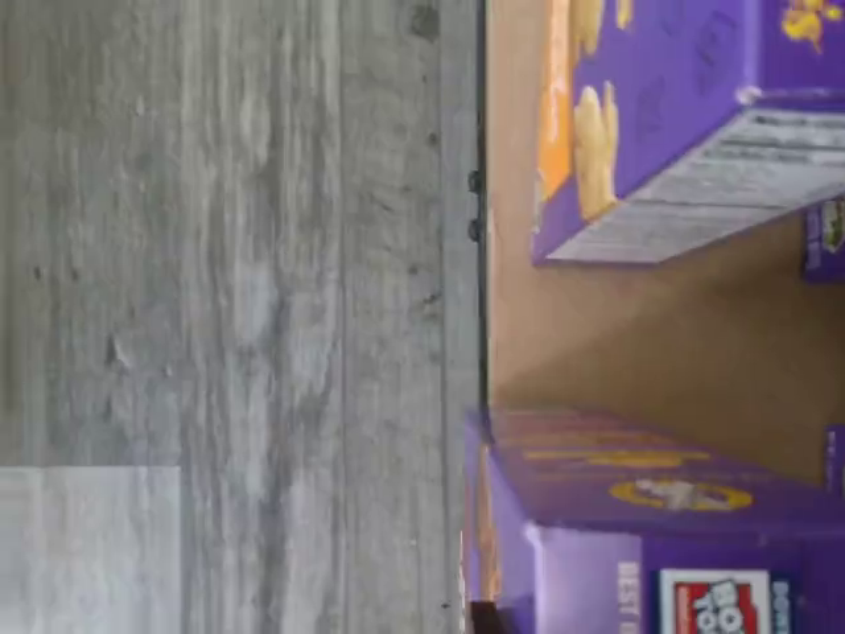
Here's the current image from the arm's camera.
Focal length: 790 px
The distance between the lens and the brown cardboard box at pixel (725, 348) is 31 centimeters.
